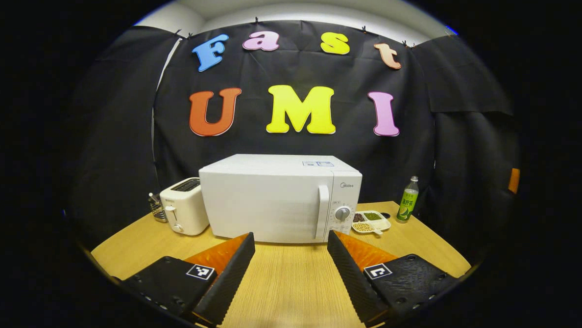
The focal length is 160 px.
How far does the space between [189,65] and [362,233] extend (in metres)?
1.293

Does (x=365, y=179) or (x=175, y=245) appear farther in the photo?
(x=365, y=179)

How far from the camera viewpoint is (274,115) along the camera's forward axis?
2.357 feet

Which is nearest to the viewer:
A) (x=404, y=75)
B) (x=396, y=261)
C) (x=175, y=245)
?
(x=396, y=261)

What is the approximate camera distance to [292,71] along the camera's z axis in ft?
2.261

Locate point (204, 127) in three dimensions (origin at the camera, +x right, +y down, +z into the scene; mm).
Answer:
(-447, -216, 703)

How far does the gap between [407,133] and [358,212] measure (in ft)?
1.973

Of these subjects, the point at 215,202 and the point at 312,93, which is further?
the point at 312,93

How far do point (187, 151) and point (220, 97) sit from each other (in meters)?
0.365

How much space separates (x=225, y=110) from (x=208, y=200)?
0.556 metres

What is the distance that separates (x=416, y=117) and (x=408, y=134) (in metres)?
0.146

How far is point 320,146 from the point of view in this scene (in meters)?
0.738

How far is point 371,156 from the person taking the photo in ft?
2.422

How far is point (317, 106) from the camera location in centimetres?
71.3

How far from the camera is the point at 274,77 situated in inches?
27.34

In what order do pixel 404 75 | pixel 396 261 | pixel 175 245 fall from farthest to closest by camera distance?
1. pixel 404 75
2. pixel 175 245
3. pixel 396 261

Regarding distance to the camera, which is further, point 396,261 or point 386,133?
point 386,133

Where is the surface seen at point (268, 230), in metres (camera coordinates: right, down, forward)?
(-0.060, 0.196, 0.371)

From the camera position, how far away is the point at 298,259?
0.322m

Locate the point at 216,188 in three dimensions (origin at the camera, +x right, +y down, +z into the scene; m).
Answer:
(-0.181, 0.067, 0.345)

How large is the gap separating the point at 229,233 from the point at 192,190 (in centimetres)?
17.9

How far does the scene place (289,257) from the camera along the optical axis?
0.332 metres

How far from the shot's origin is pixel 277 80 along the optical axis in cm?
69.7
